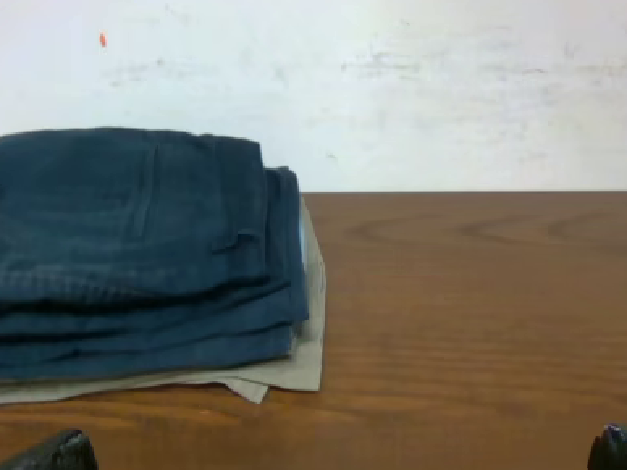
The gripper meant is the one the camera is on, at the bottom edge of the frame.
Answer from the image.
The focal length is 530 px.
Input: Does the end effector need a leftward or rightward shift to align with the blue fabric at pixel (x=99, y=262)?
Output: left
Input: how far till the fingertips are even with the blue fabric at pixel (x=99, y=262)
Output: about 20.7cm
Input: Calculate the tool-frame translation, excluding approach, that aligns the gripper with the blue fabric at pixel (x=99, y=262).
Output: 14.4cm left, then 6.0cm down
